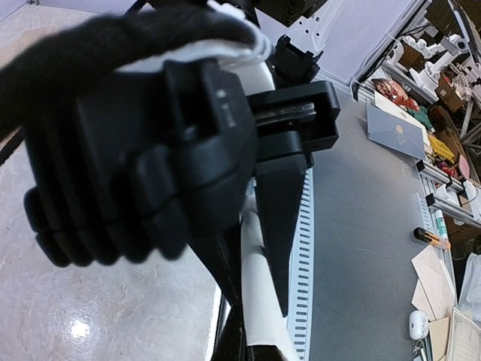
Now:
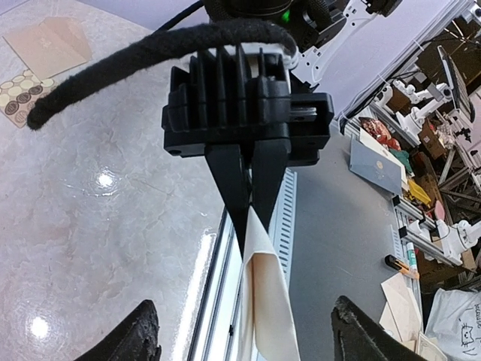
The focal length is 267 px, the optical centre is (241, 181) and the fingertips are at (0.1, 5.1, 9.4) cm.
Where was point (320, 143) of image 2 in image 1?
[326, 144]
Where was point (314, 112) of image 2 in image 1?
[312, 110]
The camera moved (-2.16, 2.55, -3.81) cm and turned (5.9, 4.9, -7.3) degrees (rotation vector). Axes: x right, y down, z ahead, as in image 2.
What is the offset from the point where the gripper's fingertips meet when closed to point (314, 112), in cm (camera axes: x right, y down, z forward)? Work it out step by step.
In image 1: (312, 110)
Lens distortion: small
With the camera's turn undone = (312, 110) rotated by (-5.9, -4.9, 7.3) degrees = (293, 148)
Disparity in y = 148 - 112 = 36 px
Pixels from centre = 148 - 181 = -33 px
Depth = (focal length * move down - pixels from centre * move ahead) / disparity = (267 * 2.55 - (-33) * (-3.81)) / 36 = (680.85 - 125.73) / 36 = 555.12 / 36 = 15.4 cm
Right of the camera ~ 4.4 cm
Down from the camera ~ -4.2 cm
Offset = (right, down, depth) - fingertips = (4.4, -4.2, 15.4) - (0.1, 5.1, 9.4) = (4.3, -9.3, 6.0) cm
Is that point where the fingertips would close? no
